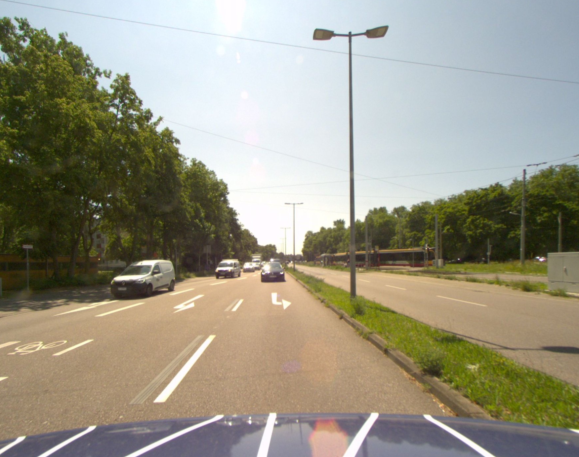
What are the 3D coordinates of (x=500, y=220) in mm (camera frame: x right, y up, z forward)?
(39632, 1239, 59923)

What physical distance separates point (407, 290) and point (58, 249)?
838 inches

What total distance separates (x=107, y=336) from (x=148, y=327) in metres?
1.08

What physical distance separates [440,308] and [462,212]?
2658 inches

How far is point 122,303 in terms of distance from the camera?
494 inches

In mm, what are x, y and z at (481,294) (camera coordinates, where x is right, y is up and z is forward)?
(9053, -3199, 14586)

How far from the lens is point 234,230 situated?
230 feet

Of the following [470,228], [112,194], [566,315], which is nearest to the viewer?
[566,315]

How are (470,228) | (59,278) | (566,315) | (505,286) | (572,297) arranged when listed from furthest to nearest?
(470,228), (59,278), (505,286), (572,297), (566,315)

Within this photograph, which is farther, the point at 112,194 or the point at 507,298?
the point at 112,194

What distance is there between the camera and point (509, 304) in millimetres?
11076

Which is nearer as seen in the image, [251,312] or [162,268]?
[251,312]

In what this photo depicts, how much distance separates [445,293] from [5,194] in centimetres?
2305

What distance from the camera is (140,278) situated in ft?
45.1

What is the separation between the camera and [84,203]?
2366cm

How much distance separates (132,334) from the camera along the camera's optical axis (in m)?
6.80

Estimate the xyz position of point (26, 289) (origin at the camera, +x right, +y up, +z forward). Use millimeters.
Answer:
(-15323, -3524, 16354)

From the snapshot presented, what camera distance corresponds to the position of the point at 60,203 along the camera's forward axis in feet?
54.0

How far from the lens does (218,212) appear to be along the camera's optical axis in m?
49.7

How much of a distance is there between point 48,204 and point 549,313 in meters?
22.0

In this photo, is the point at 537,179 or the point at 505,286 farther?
the point at 537,179

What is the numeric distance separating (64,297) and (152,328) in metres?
10.4

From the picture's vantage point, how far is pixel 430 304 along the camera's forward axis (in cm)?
1091
